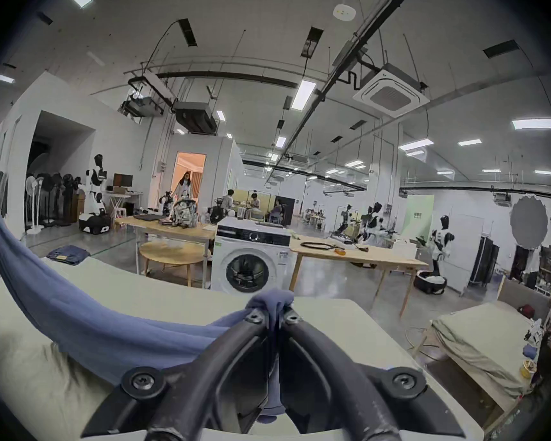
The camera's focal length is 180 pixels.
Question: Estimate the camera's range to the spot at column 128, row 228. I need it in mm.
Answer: 3368

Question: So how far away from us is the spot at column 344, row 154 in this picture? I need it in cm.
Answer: 803.2

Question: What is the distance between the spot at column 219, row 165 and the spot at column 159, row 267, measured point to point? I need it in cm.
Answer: 465.7

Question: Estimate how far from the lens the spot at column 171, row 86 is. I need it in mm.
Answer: 4309

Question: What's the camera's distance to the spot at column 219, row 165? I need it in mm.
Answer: 5909

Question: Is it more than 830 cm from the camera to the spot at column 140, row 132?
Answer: no

